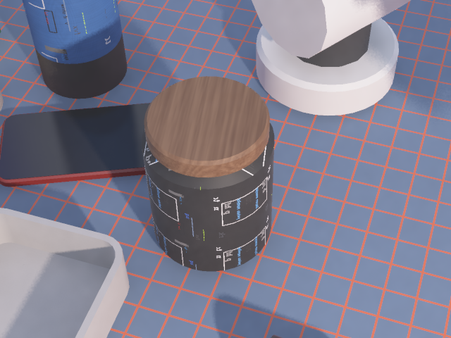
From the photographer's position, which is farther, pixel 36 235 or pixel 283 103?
pixel 283 103

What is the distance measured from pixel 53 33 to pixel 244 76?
0.560 feet

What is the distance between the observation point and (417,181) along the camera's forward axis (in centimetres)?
60.5

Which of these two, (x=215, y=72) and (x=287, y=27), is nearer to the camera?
(x=287, y=27)

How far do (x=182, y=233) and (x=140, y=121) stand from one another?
154 mm

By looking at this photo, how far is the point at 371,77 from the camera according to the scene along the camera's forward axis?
63.5 cm

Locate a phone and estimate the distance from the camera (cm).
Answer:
(72, 145), 62.8 cm

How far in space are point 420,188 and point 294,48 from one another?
0.148 meters

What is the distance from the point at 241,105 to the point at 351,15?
0.141m

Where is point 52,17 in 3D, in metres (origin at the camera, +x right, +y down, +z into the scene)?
(-0.136, -0.119, 0.610)

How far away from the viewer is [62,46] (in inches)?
24.88

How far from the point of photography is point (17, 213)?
21.43 inches

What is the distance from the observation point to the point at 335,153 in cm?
62.6

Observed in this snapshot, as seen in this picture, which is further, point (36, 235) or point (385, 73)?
point (385, 73)

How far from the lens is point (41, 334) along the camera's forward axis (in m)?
0.520

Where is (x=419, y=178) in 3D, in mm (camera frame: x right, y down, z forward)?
(152, 7, 607)

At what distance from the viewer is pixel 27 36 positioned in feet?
2.407

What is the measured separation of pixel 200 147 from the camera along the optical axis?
475 mm
